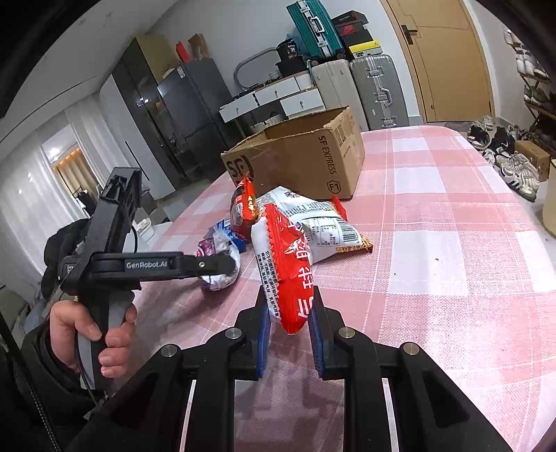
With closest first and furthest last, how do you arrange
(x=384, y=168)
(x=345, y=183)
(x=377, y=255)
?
(x=377, y=255) < (x=345, y=183) < (x=384, y=168)

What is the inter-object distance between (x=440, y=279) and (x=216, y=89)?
9.386 ft

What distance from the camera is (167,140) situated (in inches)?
96.65

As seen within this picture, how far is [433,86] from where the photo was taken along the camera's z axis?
151.2cm

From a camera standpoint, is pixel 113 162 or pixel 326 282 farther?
pixel 113 162

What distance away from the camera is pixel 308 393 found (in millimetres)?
140

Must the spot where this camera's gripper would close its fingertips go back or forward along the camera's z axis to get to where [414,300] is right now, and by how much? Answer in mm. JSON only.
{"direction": "forward", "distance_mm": 39}

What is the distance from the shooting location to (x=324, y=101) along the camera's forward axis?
169.6 cm

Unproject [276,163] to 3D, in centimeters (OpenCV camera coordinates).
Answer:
(-1.4, -12.3, 32.4)

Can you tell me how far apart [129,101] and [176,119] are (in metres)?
1.10

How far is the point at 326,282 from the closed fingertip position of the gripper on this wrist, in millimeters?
108

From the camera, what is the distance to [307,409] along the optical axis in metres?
0.13

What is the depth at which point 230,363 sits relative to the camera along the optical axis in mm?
64

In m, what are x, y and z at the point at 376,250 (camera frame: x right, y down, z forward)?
(0.106, 0.011, 0.232)

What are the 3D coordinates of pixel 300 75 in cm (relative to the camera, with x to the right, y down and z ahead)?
(14.7, -159.4, 160.0)

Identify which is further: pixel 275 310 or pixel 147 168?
pixel 147 168

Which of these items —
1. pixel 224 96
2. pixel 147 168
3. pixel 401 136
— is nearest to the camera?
pixel 401 136

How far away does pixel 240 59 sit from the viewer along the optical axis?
1.90 metres

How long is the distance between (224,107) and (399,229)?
238.4 centimetres

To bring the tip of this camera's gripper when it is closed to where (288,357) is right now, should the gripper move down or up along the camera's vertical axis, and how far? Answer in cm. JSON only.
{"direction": "down", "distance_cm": 6.9}

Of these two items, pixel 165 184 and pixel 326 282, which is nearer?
pixel 326 282

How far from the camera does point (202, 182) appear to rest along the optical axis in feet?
9.35

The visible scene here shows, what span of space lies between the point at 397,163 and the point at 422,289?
0.28 m

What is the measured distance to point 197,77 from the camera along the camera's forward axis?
178.9 cm

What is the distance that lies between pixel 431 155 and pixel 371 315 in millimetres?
371

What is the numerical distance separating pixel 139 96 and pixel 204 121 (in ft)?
4.35

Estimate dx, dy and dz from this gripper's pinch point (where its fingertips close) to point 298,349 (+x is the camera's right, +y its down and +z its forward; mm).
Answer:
(11, 62, 47)
